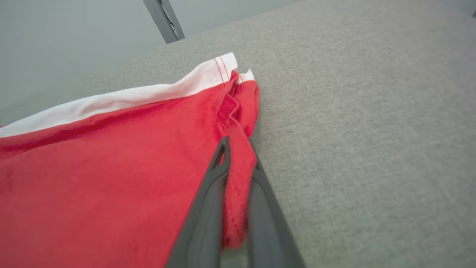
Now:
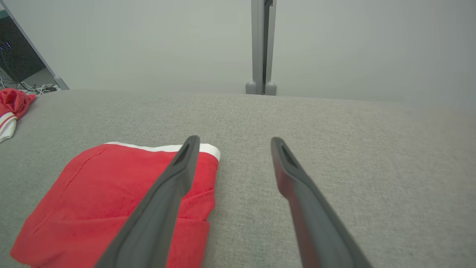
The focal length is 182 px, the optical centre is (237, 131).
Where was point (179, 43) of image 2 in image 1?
[67, 33]
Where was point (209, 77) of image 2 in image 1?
[121, 59]
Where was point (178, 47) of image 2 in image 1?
[69, 38]
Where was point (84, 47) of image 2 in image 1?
out of view
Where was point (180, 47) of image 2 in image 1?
[71, 37]
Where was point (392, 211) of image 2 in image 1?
[270, 98]
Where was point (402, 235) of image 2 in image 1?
[281, 116]
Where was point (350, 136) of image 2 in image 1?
[234, 46]
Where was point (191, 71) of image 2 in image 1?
[99, 60]
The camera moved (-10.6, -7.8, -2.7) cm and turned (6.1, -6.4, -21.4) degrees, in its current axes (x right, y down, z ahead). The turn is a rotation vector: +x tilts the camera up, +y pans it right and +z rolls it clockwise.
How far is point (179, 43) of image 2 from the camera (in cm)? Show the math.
Same point in image 1: (67, 33)
Lens distortion: too large to triangulate
Depth by eye ≈ 60.8 cm
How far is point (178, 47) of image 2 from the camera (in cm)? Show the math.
Same point in image 1: (69, 38)
Lens distortion: too large to triangulate
Depth by eye ≈ 61.8 cm
